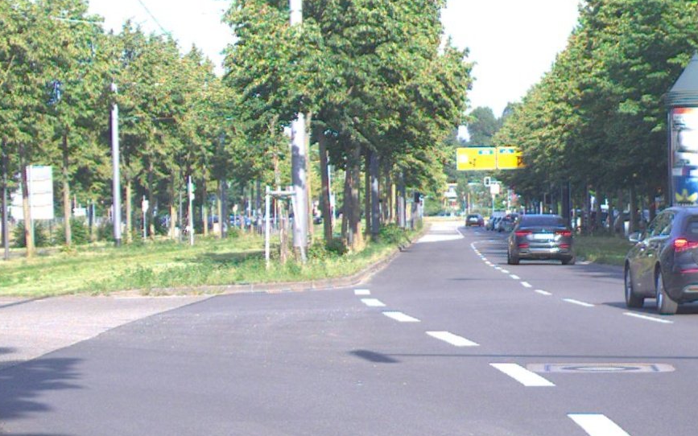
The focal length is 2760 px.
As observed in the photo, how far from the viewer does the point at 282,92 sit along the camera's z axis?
5653 centimetres

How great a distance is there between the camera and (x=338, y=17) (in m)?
66.7

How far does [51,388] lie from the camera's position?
22.1 meters

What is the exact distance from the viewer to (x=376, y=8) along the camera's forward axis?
64796 millimetres

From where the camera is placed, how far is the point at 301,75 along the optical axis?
55.7 m

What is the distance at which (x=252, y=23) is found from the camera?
210 feet
